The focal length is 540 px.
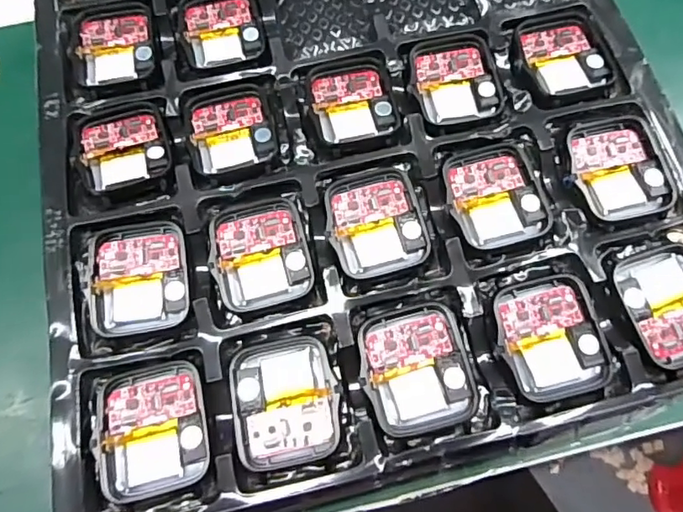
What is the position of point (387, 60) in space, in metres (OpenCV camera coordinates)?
(0.021, -0.089, 0.239)

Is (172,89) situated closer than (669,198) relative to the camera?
No

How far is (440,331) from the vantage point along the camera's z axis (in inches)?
8.03

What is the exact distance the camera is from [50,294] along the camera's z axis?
0.213 meters

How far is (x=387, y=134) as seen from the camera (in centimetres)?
23.0

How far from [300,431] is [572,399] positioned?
0.327ft

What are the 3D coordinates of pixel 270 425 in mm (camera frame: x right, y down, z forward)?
(-26, 60, 203)

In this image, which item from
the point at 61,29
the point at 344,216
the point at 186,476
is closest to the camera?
the point at 186,476

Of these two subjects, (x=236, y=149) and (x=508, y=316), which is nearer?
(x=508, y=316)

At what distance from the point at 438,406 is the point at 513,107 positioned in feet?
0.422

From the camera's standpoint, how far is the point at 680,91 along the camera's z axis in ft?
0.978

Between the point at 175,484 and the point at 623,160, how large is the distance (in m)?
0.211

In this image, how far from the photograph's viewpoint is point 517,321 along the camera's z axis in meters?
0.207

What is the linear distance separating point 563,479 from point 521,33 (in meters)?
0.873

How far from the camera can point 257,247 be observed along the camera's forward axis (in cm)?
22.0

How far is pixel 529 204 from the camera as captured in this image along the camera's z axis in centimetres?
21.6

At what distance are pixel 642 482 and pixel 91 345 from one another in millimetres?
966

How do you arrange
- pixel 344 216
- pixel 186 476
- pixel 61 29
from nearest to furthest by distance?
pixel 186 476
pixel 344 216
pixel 61 29

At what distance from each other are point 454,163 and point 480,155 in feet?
0.037

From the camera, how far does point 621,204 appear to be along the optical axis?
0.217 metres

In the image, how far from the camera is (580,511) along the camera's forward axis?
906 millimetres

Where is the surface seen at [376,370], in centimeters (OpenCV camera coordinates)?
(1.3, 4.1, 20.3)
